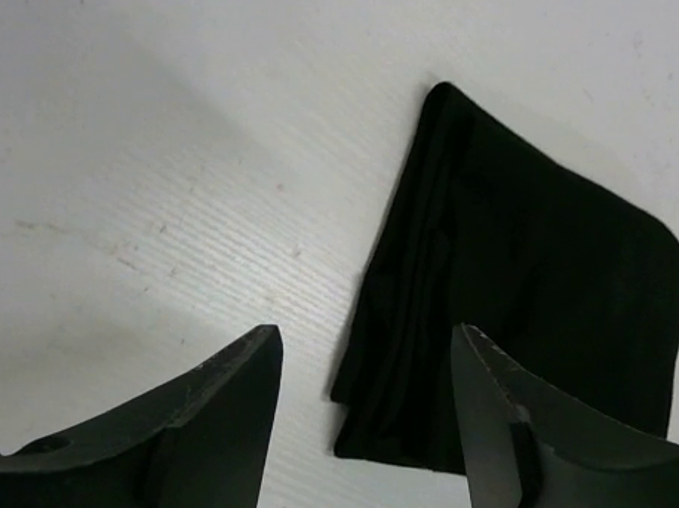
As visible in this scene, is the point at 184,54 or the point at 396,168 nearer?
the point at 184,54

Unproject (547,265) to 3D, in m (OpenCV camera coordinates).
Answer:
(0.108, 0.006, 0.292)

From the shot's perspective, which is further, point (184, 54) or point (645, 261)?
point (645, 261)

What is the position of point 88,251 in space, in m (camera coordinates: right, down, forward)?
(-0.078, -0.001, 0.186)

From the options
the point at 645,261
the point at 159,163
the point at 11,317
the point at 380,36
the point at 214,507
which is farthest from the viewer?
the point at 645,261

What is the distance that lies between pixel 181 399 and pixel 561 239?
25.0 cm

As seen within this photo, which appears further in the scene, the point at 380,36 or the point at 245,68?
the point at 380,36

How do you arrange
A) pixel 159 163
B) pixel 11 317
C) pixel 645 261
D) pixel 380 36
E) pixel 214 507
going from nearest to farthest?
pixel 214 507, pixel 11 317, pixel 159 163, pixel 380 36, pixel 645 261

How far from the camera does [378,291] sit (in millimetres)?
240

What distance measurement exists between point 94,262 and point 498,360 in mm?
133

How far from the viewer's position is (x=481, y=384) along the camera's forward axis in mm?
107

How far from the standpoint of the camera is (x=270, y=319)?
0.713 ft

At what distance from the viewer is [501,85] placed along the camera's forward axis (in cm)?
28.6

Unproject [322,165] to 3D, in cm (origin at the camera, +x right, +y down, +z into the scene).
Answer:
(-0.6, -3.5, 23.1)

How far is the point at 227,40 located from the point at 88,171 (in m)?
0.068

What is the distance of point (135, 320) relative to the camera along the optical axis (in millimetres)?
192

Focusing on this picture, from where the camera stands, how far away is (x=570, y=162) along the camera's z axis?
0.314 metres

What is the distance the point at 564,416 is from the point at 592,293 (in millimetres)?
257

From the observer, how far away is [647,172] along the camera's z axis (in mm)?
356

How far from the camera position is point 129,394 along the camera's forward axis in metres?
0.191

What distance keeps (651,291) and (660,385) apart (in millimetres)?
64

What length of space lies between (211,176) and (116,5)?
61 mm

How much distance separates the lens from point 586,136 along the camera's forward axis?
32.2 centimetres
